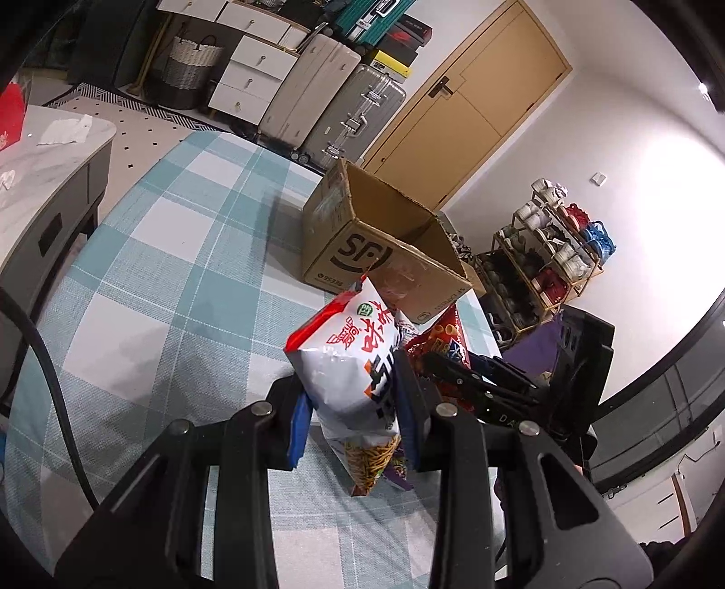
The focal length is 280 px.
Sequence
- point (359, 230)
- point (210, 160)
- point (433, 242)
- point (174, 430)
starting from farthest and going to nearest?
point (433, 242)
point (210, 160)
point (359, 230)
point (174, 430)

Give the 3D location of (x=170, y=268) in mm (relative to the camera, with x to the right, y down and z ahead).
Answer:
(-186, -17, 239)

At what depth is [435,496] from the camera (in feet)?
0.80

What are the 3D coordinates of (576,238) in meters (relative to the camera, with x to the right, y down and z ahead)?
(1.542, -0.328, 1.458)

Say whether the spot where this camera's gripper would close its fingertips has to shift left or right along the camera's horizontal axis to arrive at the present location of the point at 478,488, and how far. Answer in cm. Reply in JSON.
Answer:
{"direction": "right", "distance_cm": 2.8}

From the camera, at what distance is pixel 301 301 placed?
32.4cm

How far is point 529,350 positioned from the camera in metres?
1.52

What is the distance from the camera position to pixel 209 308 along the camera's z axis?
0.24 meters

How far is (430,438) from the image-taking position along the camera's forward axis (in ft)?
0.23

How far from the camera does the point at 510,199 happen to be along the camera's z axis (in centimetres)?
230.4

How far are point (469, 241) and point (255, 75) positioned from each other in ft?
7.74

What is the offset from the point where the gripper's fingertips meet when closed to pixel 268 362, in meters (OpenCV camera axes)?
(-0.080, 0.038, 0.118)

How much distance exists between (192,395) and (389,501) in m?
0.21

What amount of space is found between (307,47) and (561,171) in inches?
90.86

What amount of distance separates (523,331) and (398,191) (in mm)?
1676

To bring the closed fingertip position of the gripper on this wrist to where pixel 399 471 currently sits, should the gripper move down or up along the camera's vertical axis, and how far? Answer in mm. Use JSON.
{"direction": "down", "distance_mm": 122}

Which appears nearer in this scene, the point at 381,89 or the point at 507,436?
the point at 507,436

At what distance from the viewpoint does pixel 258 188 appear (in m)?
0.41

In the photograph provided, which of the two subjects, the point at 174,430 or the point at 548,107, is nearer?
the point at 174,430

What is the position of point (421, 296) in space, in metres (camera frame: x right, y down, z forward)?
(0.098, 0.015, 0.399)

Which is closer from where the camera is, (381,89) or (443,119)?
(381,89)

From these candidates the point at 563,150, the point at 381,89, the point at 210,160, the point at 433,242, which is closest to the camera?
the point at 210,160

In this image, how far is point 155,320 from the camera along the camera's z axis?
20.0 cm

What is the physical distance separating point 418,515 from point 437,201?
2993 mm

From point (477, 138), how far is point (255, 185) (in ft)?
8.72

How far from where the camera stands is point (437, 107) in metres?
2.02

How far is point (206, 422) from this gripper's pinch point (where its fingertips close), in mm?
144
